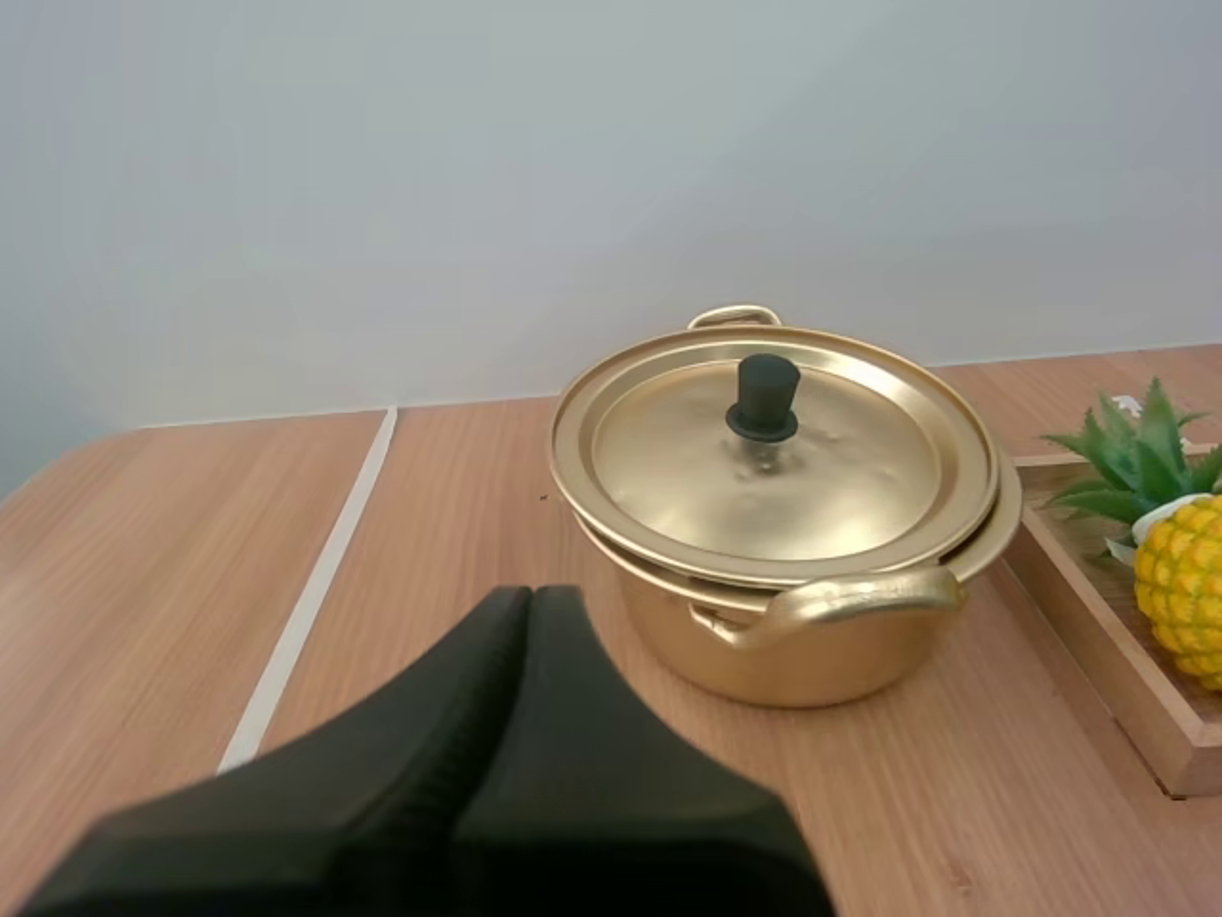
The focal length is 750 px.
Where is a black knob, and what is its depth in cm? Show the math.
Position in the image: (760, 419)
Endpoints: (761, 442), (764, 354)
Size in pixels = sqrt((764 - 761)**2 + (442 - 354)**2) = 88 px
Real size ~ 3.4 cm
Depth = focal length * real size / size in pixels = 750 * 3.4 / 88 = 29.0 cm
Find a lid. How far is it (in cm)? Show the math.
Position in the image: (684, 457)
Endpoints: (569, 388), (975, 526)
Size in pixels = sqrt((975 - 569)**2 + (526 - 388)**2) = 429 px
Real size ~ 16.4 cm
Depth = focal length * real size / size in pixels = 750 * 16.4 / 429 = 28.7 cm
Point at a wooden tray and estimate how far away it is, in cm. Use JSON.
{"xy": [1169, 715], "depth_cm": 23.2}
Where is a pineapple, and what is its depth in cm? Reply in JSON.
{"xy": [1148, 488], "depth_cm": 28.2}
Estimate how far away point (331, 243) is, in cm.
43.5
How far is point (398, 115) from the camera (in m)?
0.400
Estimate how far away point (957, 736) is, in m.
0.259
